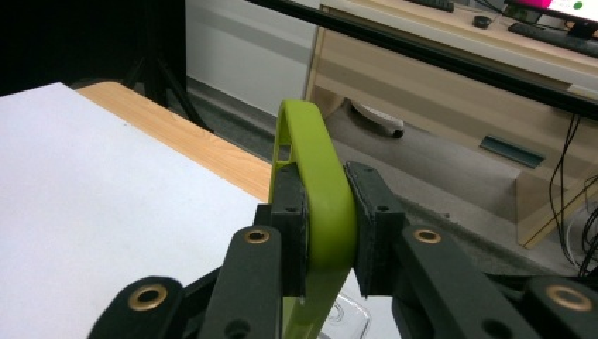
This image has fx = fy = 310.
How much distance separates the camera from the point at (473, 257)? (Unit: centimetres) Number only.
125.4
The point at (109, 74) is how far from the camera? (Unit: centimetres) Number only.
141.6
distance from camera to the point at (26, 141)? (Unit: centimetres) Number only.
44.4
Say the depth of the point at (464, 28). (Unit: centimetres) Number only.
106.5
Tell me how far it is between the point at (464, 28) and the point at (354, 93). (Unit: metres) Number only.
0.493
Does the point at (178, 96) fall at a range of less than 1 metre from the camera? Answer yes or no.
No.
